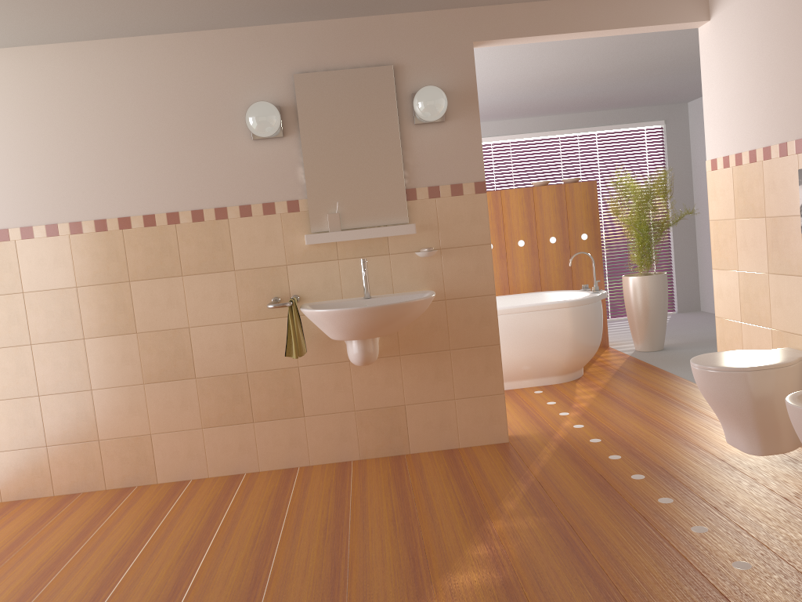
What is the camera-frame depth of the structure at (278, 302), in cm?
343.5
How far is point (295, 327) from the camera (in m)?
3.40
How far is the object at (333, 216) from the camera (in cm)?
350.4
